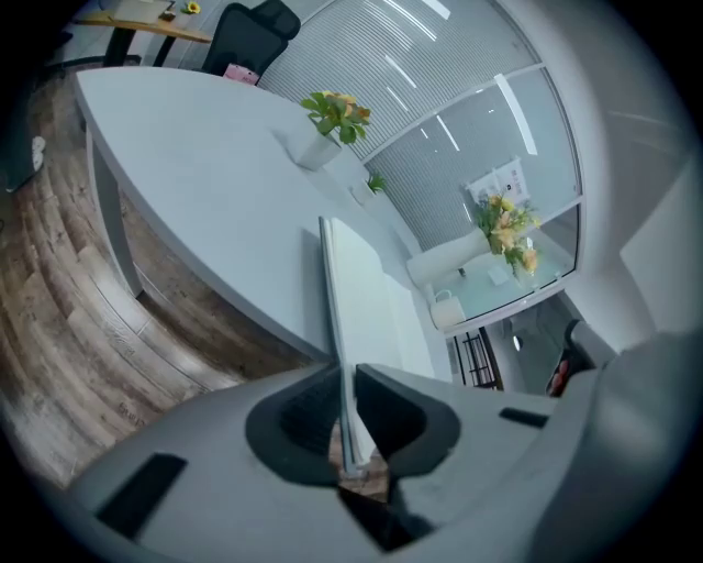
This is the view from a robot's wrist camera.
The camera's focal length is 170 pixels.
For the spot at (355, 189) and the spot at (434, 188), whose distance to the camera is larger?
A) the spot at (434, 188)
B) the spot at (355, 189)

A)

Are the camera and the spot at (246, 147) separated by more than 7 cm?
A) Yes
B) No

A)

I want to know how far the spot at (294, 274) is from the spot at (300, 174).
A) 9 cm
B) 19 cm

B)

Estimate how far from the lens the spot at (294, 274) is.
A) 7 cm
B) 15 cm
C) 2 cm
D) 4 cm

B)

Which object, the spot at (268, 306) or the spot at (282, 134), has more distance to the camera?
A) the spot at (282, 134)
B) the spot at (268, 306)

A)

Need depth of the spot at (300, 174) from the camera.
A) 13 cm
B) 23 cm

B)

